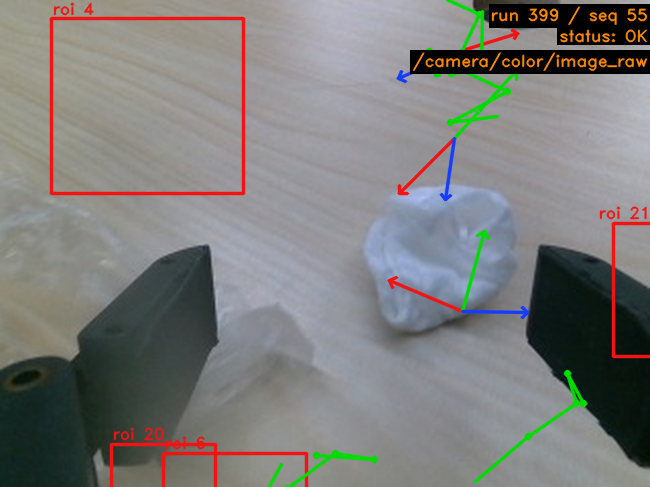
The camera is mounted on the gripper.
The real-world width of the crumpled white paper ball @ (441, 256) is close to 52 mm.
